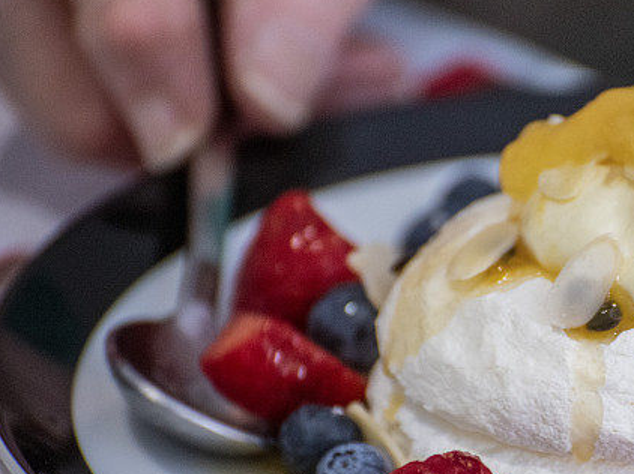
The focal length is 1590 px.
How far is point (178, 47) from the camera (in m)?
0.372
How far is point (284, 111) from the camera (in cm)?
38.7
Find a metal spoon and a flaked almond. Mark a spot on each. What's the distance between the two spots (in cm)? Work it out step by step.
Metal spoon: pixel (191, 329), depth ≈ 33.4 cm
Flaked almond: pixel (583, 282), depth ≈ 28.9 cm
Gap across the image ≈ 8.1 cm
Depth gap = 33.4 − 28.9 = 4.5 cm
Total distance = √(gap across the image² + depth gap²) = √(8.1² + 4.5²) = 9.3 cm
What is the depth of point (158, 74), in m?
0.374
